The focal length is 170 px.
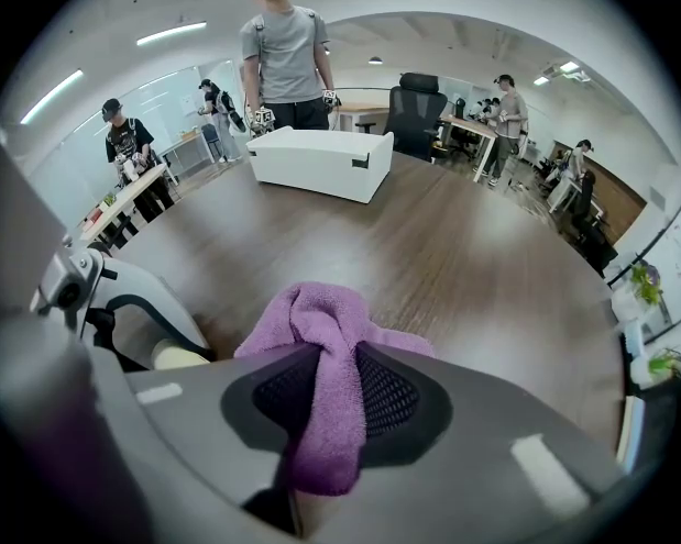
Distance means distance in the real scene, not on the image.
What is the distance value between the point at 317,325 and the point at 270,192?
0.274 m

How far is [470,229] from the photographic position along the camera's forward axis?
0.212 meters

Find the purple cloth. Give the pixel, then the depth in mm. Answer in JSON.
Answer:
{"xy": [318, 340], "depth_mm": 101}

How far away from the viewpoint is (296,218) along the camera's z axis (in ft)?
0.753

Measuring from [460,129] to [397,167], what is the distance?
3877 mm

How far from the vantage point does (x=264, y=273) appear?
17.8cm

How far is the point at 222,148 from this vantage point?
2.848m

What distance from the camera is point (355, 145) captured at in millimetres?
208

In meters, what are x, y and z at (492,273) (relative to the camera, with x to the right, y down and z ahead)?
(0.193, 0.004, 0.169)

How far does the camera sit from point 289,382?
2.90 inches

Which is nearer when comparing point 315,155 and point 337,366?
point 337,366

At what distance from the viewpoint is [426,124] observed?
3.258 ft

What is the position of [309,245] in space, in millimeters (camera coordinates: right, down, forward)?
(-38, -32, 199)

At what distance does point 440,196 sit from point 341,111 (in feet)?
6.124

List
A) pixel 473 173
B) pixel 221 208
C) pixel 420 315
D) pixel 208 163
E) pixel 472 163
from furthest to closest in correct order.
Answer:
pixel 208 163, pixel 472 163, pixel 473 173, pixel 221 208, pixel 420 315

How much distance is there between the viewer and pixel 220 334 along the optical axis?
5.48 inches

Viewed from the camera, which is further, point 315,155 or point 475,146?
point 475,146

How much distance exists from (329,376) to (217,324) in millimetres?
127
